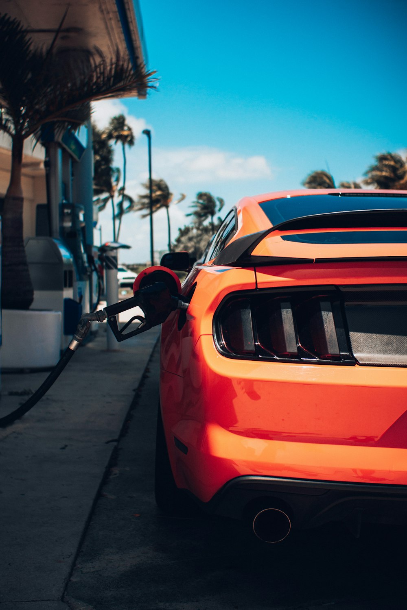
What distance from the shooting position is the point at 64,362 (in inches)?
121

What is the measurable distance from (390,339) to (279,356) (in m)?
0.39

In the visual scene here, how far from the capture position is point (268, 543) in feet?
9.48

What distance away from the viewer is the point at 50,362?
7.20 metres

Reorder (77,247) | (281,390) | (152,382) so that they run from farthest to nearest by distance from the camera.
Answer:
(77,247) → (152,382) → (281,390)

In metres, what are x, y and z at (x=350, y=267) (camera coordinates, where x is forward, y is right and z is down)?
(2.09, 0.52, -0.13)

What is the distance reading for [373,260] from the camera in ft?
6.77

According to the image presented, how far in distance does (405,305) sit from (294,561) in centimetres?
132

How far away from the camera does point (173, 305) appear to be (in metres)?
2.57

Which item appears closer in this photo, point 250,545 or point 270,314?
point 270,314

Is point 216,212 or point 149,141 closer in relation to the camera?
point 149,141

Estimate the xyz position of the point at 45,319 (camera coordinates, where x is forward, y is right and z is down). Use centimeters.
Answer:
(711, -189, 17)

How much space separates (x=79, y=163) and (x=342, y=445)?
1107cm

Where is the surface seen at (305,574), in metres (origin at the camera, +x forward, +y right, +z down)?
(2.54, 0.43, 1.15)

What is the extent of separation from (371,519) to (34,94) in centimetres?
703

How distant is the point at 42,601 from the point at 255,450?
1067 mm

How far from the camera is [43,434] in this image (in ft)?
14.9

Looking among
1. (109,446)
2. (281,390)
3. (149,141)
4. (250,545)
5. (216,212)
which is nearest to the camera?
(281,390)

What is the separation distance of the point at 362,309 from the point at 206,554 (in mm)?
1404

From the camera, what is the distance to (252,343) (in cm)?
214

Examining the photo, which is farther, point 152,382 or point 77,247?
point 77,247

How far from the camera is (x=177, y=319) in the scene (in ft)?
8.90

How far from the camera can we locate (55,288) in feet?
27.2
